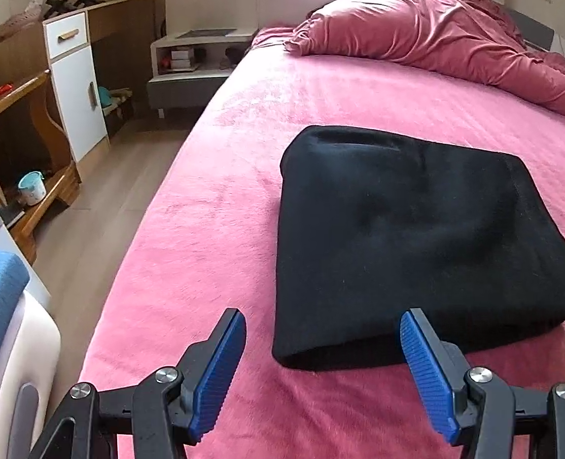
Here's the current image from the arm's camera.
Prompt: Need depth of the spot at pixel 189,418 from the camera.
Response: ~7 centimetres.

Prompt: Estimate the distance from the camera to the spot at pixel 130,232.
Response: ~95 centimetres.

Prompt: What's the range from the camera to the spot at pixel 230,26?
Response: ~142 centimetres.

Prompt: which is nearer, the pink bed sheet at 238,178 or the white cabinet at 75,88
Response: The pink bed sheet.

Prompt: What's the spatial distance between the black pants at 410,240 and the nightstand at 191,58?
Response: ~158 centimetres.

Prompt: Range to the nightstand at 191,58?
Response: ~139 centimetres.

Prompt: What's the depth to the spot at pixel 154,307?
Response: ~26 centimetres.

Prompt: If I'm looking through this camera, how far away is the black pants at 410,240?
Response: ~21 centimetres.

